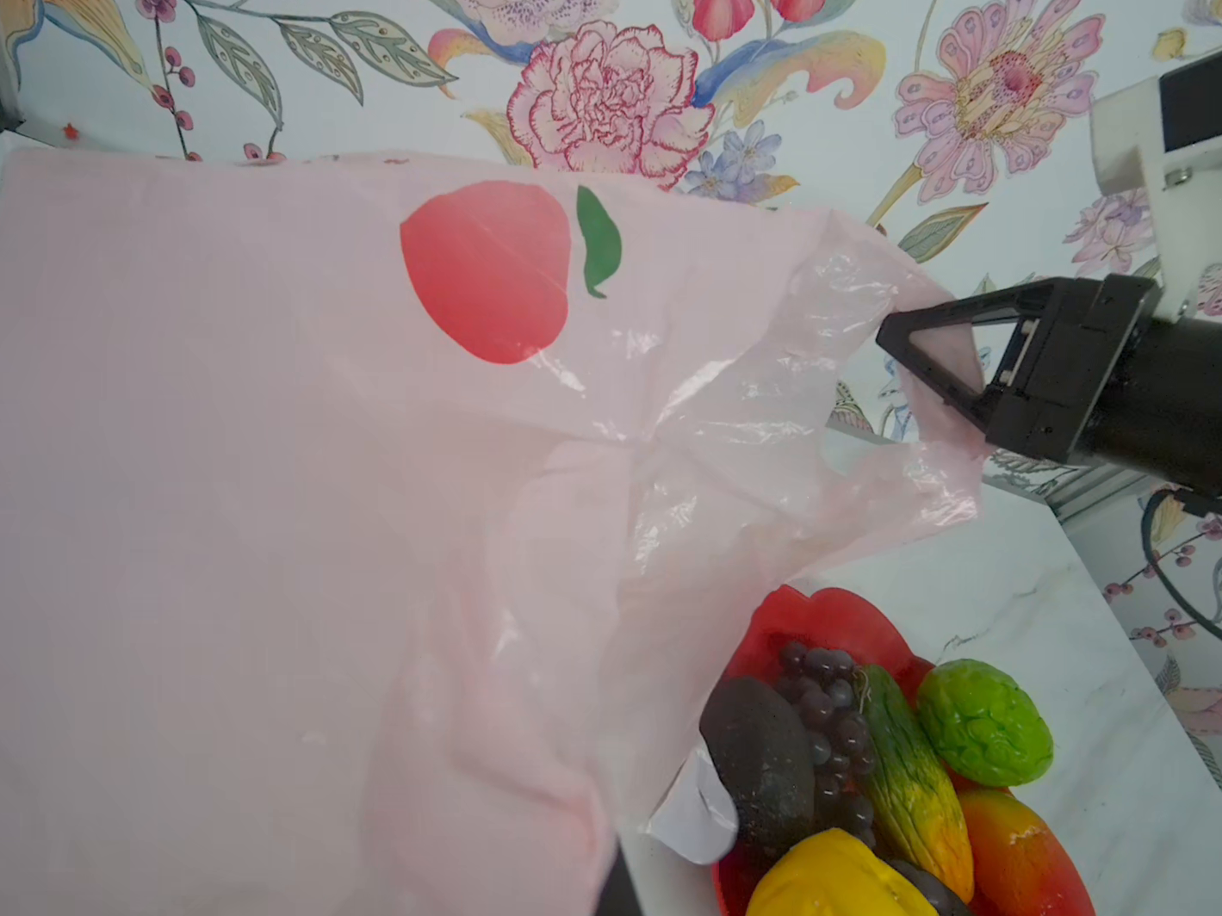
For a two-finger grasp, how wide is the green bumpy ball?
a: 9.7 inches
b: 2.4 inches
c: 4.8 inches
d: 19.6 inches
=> b
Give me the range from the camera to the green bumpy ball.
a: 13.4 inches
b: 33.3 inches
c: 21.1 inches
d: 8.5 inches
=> a
